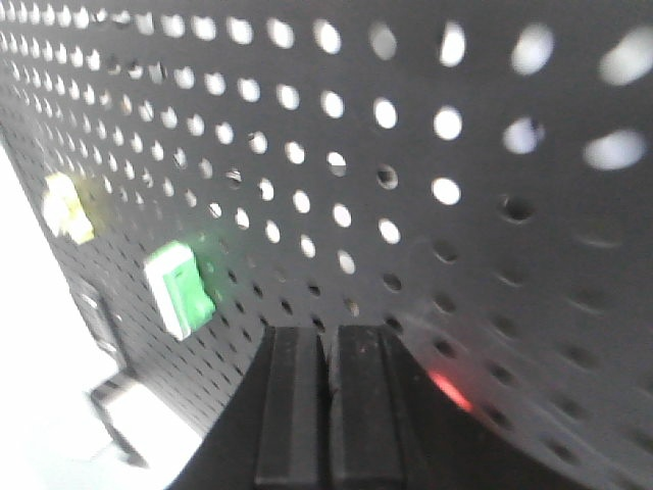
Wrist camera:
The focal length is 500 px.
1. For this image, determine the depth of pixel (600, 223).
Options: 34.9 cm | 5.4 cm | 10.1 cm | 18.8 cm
10.1 cm
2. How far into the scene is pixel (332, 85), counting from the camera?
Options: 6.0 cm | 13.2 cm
13.2 cm
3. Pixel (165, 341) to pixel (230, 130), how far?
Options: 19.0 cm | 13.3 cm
19.0 cm
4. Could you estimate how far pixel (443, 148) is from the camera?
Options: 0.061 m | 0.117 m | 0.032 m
0.117 m
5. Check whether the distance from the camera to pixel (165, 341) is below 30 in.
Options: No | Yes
Yes
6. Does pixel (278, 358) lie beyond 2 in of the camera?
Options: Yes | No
Yes
